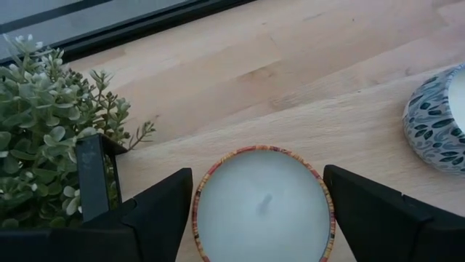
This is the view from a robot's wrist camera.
For a person standing opposite the camera and facing it, which side of the round white candle at pixel <264, 209> is the green plant at pixel <59, 108> on from their point of view, left or right?
A: right
B: left
A

Which sits closer to the frame's left border: the round white candle at pixel <264, 209> or the green plant at pixel <59, 108>?
A: the green plant
B: the round white candle
A

